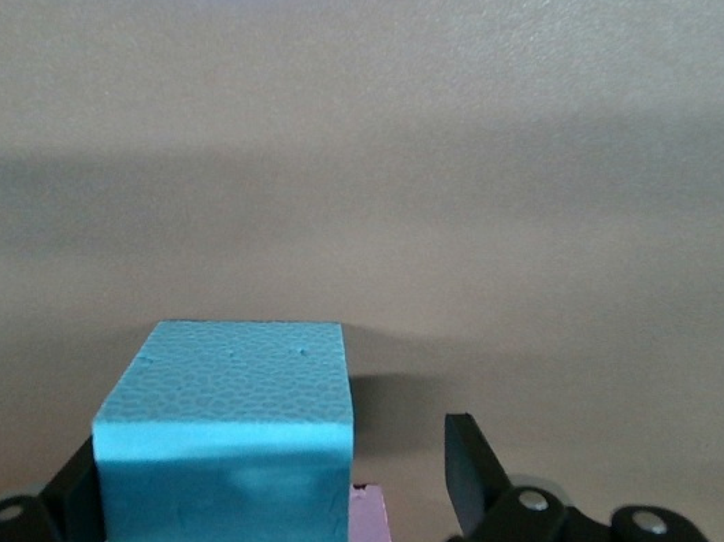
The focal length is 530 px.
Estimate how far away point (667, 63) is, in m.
0.156
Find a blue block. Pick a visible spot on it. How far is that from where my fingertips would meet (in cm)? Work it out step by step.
Where the fingertips would meet: at (291, 422), depth ≈ 16.4 cm
Blue block: at (223, 429), depth ≈ 11.7 cm
Ahead = object depth − fingertip depth = 11.7 − 16.4 = -4.7 cm
Right of the fingertips ≈ -1.2 cm
Down from the fingertips ≈ -1.5 cm
Distance = √(ahead² + right² + down²) = √((-4.7)² + (-1.2)² + (-1.5)²) = 5.1 cm
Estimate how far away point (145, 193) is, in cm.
16.3
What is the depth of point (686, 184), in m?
0.164
